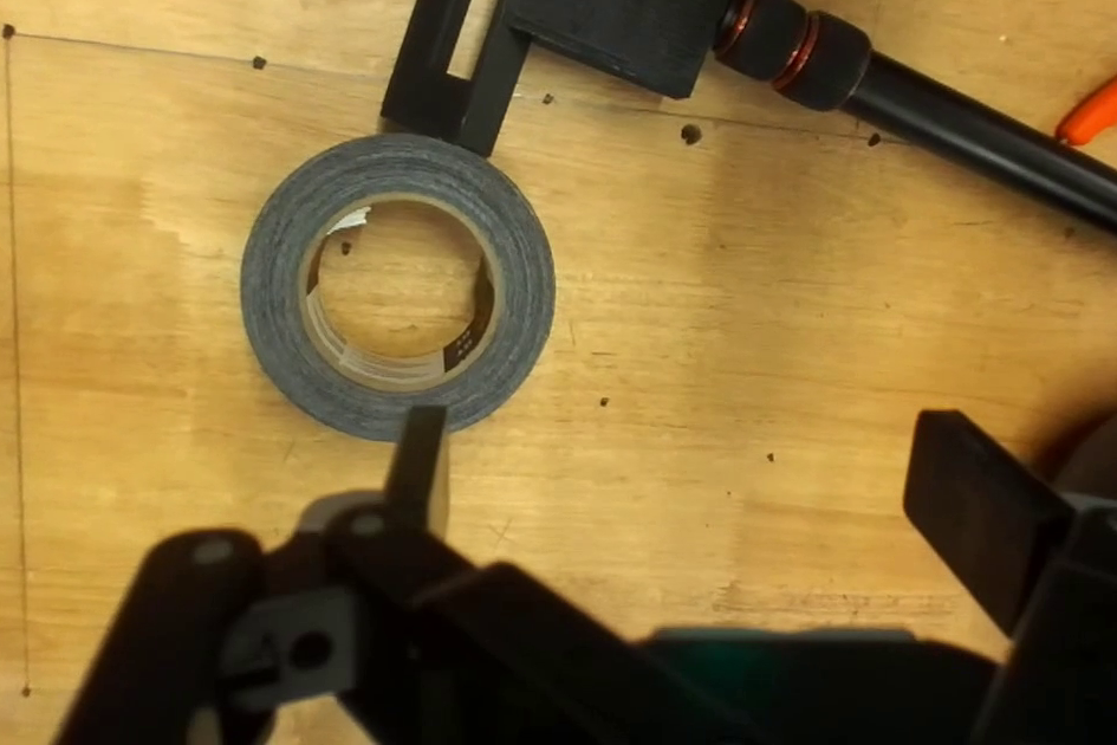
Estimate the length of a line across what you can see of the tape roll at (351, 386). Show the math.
Actual size ≈ 12.6 cm
Opposite edges: (244, 312), (551, 258)
Size in the image = √((551 - 244)² + (312 - 258)²) = 312 px
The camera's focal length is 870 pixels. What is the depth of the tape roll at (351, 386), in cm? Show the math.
Distance = focal length × actual size / size in the image = 870 × 12.6 / 312 = 35.1 cm
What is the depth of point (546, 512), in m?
0.43
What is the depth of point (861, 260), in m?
0.42
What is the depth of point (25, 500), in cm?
40.0
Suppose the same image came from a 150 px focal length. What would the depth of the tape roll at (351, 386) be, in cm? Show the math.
Distance = focal length × actual size / size in the image = 150 × 12.6 / 312 = 6.1 cm
